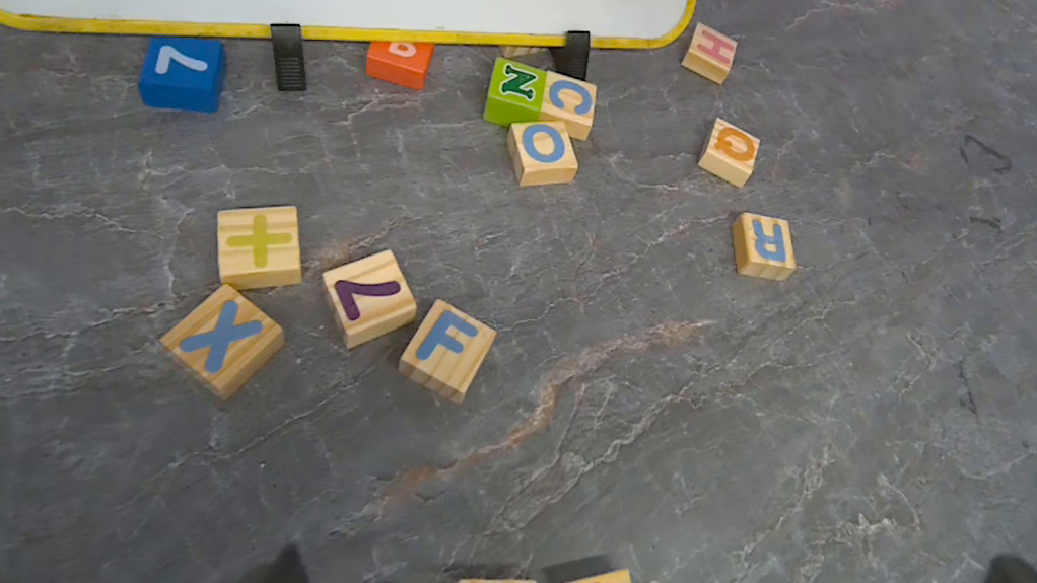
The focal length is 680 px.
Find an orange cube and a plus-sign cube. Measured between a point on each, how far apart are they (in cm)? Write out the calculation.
Orange cube: pixel (400, 61), depth: about 36.1 cm
Plus-sign cube: pixel (258, 234), depth: about 28.6 cm
Offset in the image plane: about 9.1 cm
Depth offset = 36.1 - 28.6 = 7.5 cm
Distance = sqrt(offset in the image plane^2 + depth offset^2) = sqrt(9.1^2 + 7.5^2) = 11.8 cm
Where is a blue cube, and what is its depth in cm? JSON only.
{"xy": [183, 74], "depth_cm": 31.4}
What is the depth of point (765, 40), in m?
0.500
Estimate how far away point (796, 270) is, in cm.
39.5
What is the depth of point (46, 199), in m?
0.280
